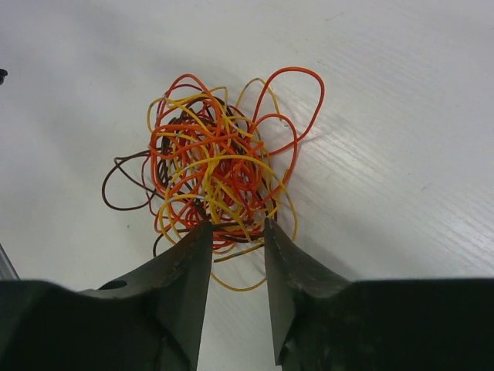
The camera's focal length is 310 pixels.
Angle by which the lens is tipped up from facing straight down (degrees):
27
